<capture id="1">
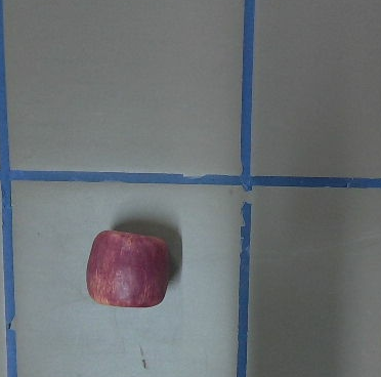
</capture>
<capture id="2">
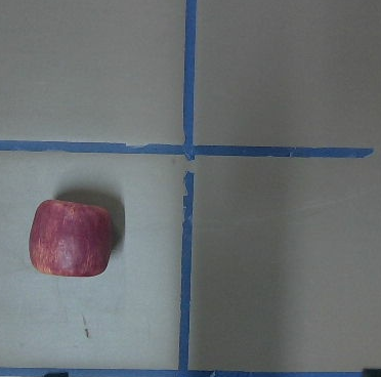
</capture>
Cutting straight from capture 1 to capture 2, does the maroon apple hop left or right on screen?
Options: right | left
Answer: left
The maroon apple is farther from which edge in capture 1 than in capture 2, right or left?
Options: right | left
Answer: left
